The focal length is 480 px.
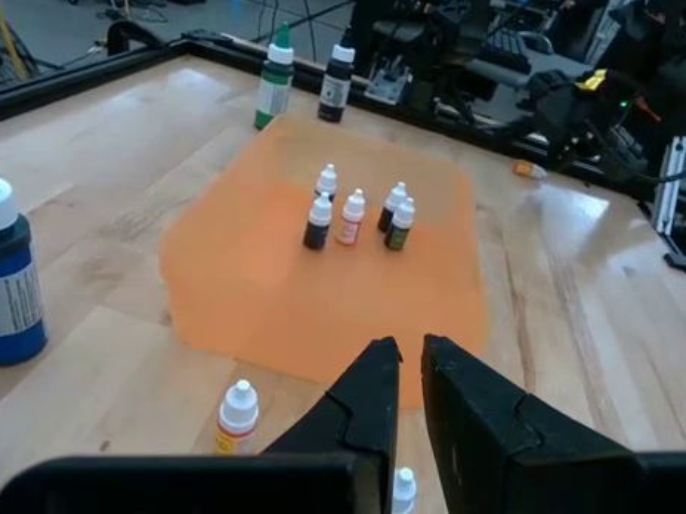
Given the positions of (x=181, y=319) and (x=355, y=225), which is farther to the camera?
(x=355, y=225)

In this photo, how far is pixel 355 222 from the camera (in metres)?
0.406

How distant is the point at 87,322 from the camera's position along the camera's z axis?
0.288m

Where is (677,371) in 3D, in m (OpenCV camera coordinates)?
(0.282, 0.097, 0.387)

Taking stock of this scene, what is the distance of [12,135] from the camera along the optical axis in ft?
1.428

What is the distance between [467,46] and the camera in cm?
67.0

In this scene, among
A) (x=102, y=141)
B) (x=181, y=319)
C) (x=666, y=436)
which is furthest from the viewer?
(x=102, y=141)

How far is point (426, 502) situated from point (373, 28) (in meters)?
1.018

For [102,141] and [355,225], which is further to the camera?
[102,141]

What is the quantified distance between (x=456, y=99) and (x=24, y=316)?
66.2cm

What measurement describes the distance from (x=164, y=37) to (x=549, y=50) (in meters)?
1.058

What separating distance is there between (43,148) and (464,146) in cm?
53.7

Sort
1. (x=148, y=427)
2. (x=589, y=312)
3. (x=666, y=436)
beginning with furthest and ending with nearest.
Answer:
1. (x=589, y=312)
2. (x=666, y=436)
3. (x=148, y=427)

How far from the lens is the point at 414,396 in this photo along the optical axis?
295 mm

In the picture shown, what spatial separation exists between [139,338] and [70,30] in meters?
3.827

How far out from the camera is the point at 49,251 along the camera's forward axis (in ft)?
1.075

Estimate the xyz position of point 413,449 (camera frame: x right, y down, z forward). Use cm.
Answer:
(4.0, 11.1, 27.0)

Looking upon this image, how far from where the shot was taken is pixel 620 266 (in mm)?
523

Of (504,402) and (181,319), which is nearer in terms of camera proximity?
(504,402)

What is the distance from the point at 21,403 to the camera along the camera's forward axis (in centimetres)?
23.8

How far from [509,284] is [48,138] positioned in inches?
17.41

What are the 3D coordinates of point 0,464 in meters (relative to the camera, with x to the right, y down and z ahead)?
(-0.151, 0.092, 0.214)

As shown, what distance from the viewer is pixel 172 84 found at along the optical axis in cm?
62.8
